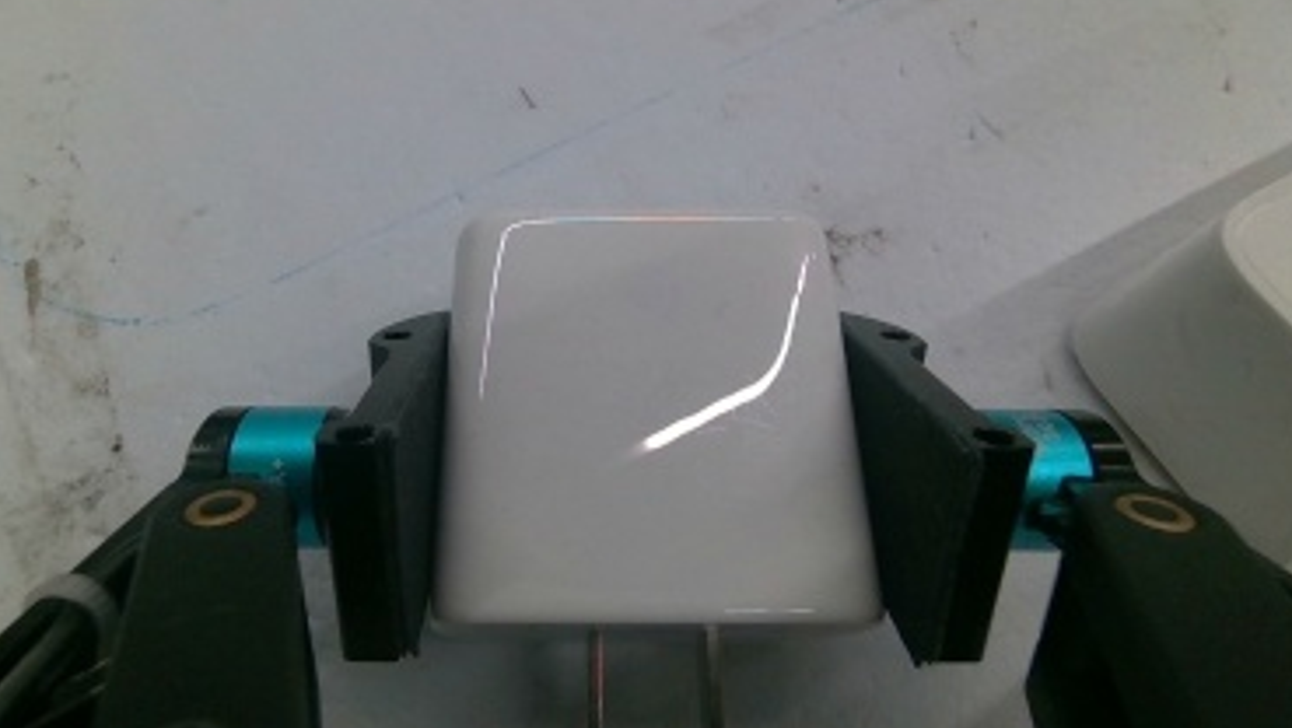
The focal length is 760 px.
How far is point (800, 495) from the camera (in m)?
0.08
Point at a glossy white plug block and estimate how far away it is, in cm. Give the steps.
Position in the image: (656, 495)
Edge pixels: (658, 218), (658, 621)
Apparent size = 621 - 218 = 403 px
Real size: about 4.4 cm
Distance = focal length * real size / apparent size = 760 * 4.4 / 403 = 8.3 cm
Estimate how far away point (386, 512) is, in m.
0.07
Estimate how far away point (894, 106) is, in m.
0.14
